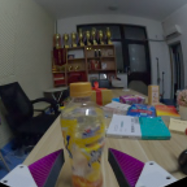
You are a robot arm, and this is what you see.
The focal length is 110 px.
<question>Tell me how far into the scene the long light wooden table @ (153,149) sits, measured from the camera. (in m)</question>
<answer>0.29</answer>
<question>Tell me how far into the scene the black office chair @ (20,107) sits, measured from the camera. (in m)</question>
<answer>1.12</answer>
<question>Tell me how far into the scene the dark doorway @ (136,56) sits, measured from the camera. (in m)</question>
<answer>3.07</answer>
